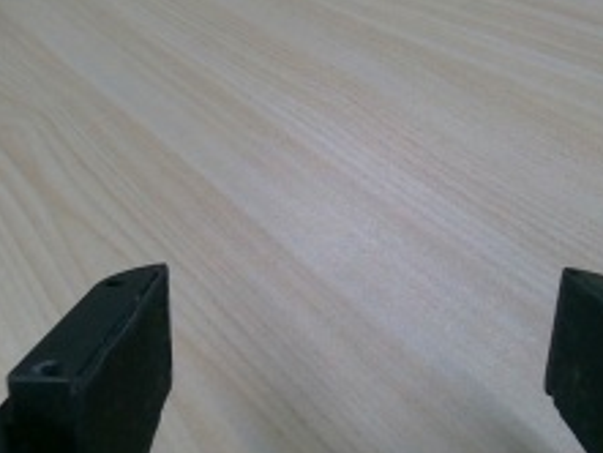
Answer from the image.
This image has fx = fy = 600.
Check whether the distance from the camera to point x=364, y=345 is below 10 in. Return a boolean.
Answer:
true
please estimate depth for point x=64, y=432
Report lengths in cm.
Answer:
Its depth is about 6 cm.
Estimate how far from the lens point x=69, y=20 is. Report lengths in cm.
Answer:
Roughly 25 cm from the viewpoint.
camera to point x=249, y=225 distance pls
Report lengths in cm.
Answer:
It's about 16 cm away.
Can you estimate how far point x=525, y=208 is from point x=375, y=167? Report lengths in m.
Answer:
roughly 0.04 m
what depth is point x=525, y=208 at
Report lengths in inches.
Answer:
Point x=525, y=208 sits about 6 in away.
